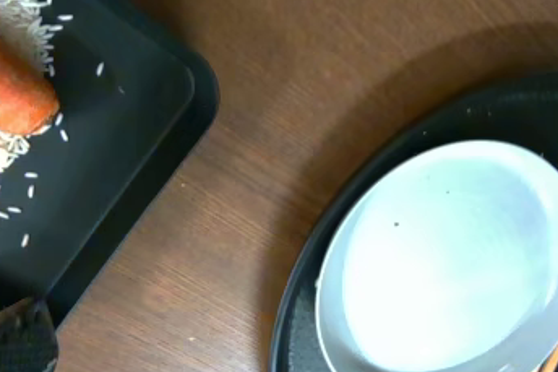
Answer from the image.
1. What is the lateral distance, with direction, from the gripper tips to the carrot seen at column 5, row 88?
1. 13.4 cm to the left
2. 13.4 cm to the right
1
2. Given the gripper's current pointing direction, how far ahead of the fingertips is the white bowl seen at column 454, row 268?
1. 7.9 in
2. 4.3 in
1
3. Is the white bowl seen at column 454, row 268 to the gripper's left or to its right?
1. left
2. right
2
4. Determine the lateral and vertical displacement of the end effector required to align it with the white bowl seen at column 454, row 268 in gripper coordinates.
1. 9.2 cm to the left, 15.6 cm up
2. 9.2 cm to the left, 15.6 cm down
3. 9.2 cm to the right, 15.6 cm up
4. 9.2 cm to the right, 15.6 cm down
4
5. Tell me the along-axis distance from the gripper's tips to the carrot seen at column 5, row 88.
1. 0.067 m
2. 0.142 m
2
